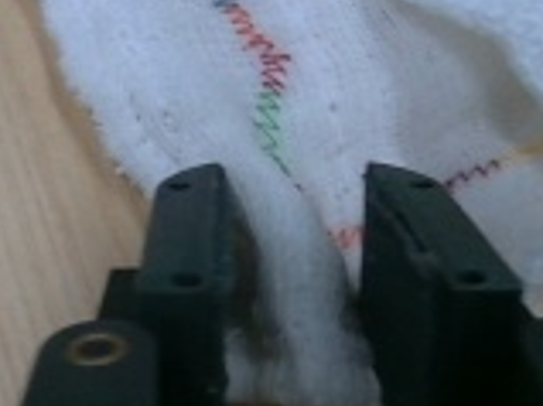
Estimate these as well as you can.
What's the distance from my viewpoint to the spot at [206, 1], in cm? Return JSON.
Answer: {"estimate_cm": 11.9}
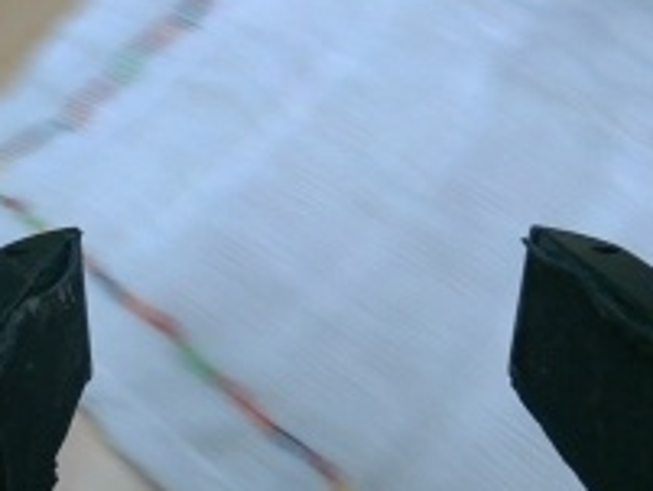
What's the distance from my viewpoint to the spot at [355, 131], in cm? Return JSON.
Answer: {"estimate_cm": 22.2}
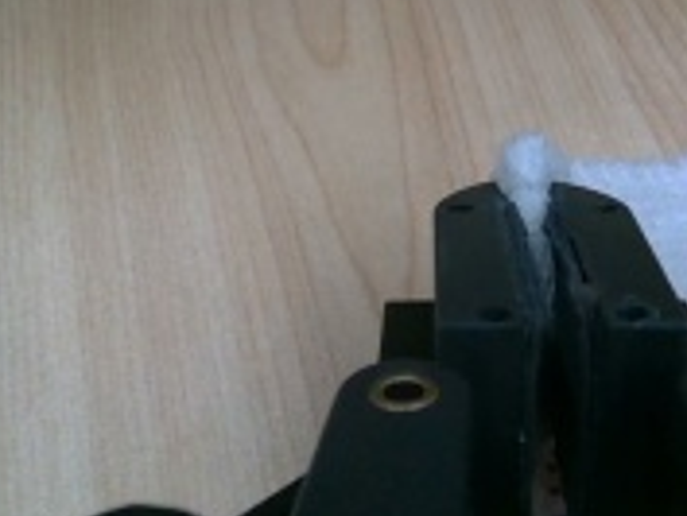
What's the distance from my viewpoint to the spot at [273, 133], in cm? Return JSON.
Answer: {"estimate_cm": 13.4}
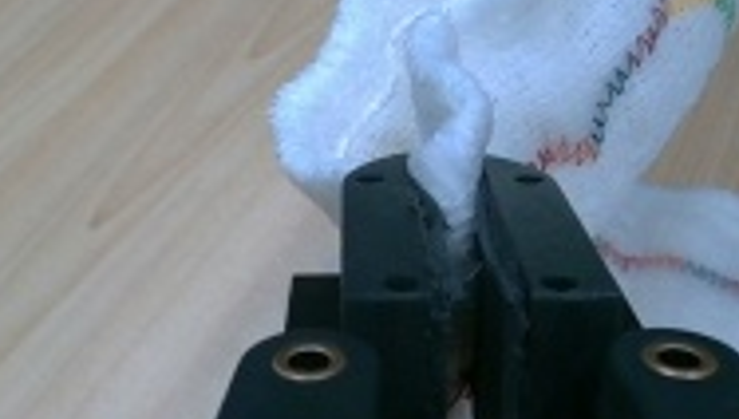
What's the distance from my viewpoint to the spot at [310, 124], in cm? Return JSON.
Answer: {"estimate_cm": 10.4}
